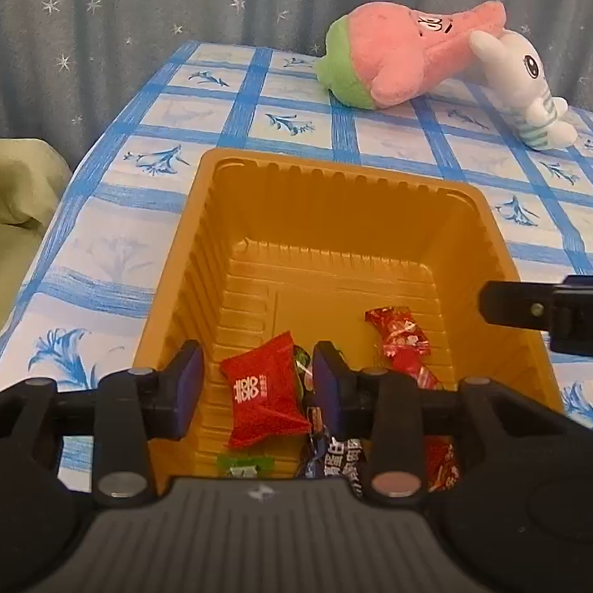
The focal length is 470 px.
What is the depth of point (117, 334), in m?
0.286
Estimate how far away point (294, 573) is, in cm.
4.4
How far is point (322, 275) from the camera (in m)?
0.343
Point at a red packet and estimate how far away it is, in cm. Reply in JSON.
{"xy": [267, 397], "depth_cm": 23.3}
